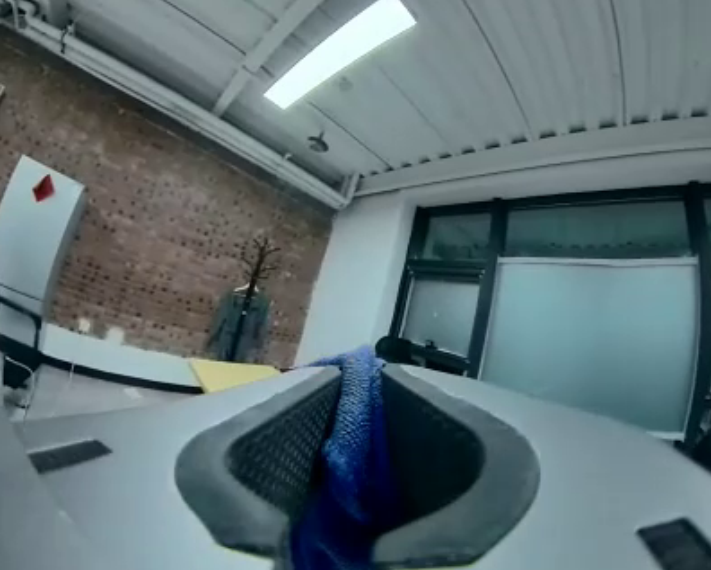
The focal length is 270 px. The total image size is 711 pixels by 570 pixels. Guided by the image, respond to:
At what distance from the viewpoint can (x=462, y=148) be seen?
7.390ft

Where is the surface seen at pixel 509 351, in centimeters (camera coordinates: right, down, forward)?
(129.5, 60.3, 215.9)

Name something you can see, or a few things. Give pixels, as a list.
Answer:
- cloth [343,497]

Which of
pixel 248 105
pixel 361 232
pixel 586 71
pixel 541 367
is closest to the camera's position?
pixel 586 71

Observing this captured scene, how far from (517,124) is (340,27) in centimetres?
159.1

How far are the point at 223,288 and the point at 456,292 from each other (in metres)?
2.427

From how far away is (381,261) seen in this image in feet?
9.548

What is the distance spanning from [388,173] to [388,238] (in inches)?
31.98

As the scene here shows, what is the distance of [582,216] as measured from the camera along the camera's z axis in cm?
193.5

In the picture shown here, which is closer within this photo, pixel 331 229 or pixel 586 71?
pixel 586 71

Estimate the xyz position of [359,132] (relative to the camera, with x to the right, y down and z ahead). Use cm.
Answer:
(4.0, -149.4, 239.8)

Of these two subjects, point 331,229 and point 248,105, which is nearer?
point 248,105

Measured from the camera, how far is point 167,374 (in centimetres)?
249.7

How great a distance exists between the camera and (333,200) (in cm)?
329.0

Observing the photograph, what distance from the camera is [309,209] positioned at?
342.2 cm

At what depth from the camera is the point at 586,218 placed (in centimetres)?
191.1

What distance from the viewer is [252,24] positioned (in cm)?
131.1

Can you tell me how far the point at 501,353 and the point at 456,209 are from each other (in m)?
1.556
